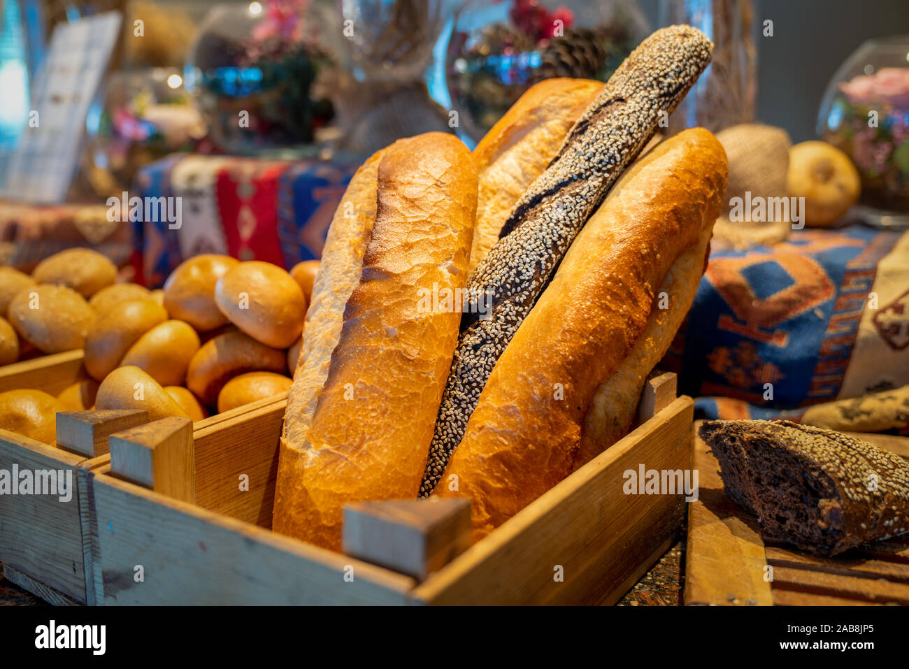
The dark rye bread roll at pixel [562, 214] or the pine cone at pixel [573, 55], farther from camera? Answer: the pine cone
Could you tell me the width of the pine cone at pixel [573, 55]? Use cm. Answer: 5.4cm
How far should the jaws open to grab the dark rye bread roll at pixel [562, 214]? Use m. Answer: 0.054m
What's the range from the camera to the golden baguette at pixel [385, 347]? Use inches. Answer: 33.3in
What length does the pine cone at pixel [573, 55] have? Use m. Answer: 0.083m
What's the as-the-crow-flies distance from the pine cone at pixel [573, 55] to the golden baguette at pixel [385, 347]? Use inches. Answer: 20.7in
